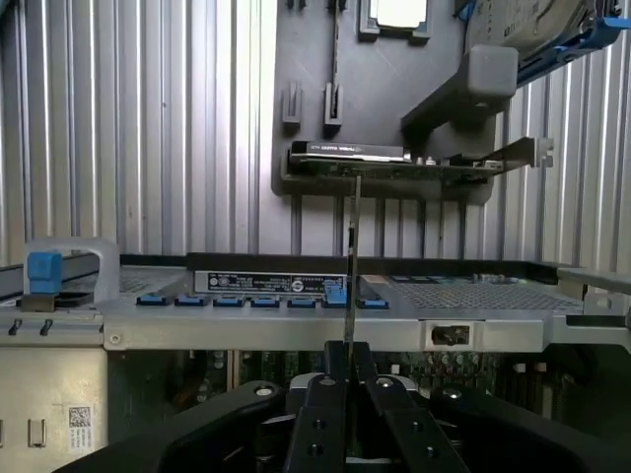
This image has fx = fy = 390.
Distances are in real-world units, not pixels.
The distance of the spot at column 461, row 390 from the spot at column 213, row 164 is about 302 millimetres.
The distance of the spot at column 245, row 213 from the spot at column 349, row 357 is about 244 millimetres.
The distance of the spot at column 309, row 15 from the spot at column 170, row 31 is about 125 millimetres.
The distance between the lens and the spot at column 245, row 213 is 357 millimetres.
In camera coordinates, the spot at column 309, row 15 has a depth of 344 millimetres.
